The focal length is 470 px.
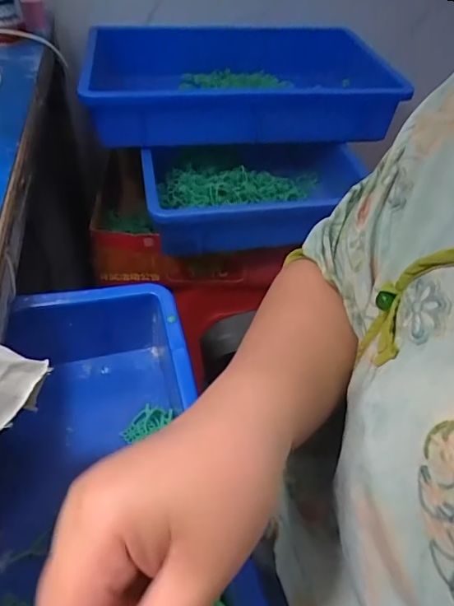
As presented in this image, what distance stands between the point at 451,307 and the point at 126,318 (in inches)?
10.75

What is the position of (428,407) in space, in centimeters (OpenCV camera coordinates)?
(8.3, 4.3, 19.4)

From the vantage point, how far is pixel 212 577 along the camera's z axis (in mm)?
161

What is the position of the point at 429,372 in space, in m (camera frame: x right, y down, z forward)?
(0.086, 0.029, 0.200)

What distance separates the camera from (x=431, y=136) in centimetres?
23.6

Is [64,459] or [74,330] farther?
[74,330]

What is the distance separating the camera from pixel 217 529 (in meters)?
0.167

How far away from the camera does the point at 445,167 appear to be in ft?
0.722

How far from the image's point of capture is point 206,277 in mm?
687

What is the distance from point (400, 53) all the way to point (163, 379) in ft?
2.657

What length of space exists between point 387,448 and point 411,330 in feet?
0.172

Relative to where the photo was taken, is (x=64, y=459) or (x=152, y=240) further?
(x=152, y=240)

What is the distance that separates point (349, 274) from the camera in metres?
0.288

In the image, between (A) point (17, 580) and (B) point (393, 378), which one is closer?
(B) point (393, 378)

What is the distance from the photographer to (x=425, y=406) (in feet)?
0.641

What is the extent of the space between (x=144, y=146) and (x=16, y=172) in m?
0.270

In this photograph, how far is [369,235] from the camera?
10.60 inches

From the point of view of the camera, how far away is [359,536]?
0.216 meters

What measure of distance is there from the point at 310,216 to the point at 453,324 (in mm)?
401

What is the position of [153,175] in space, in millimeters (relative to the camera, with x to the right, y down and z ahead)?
(-108, -186, 692)

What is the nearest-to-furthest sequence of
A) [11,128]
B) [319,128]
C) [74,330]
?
[74,330] < [11,128] < [319,128]

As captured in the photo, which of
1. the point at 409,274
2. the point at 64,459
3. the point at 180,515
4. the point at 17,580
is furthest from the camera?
the point at 64,459

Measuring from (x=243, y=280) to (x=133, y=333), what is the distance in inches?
11.76
